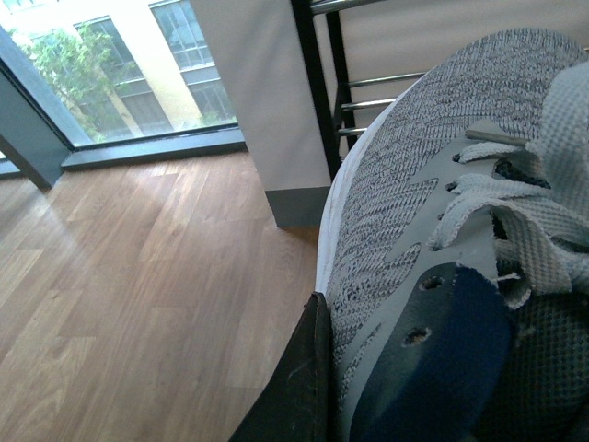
nearer the camera? point column 384, row 343 or point column 238, row 323
Answer: point column 384, row 343
Could you work out the distance between point column 546, row 248 and point column 534, row 275, in meters?
Answer: 0.006
Which one is more distant from the lens: point column 108, row 402 or point column 546, row 248?
Answer: point column 108, row 402
More than 0.09 m between the camera and point column 352, row 393? True or false?
Answer: false
i need the depth for point column 534, row 275
Give it in meters.
Answer: 0.072
How far away from the viewer does point column 14, row 296 sit, in meters?
Answer: 0.950
Find the distance between point column 238, row 323 and point column 14, row 296. Give it in meters.
Answer: 0.664
